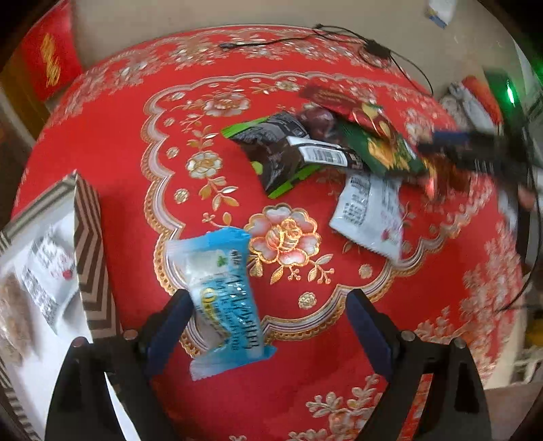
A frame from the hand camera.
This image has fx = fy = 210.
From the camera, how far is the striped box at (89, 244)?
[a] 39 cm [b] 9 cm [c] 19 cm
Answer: b
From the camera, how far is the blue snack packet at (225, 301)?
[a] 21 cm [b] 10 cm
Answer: b
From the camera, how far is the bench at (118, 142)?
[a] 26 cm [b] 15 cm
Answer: b
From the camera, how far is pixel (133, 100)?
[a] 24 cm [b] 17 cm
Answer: b
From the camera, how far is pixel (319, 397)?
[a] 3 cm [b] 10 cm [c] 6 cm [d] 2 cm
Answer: b
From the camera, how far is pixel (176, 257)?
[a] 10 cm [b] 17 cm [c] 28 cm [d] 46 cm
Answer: a
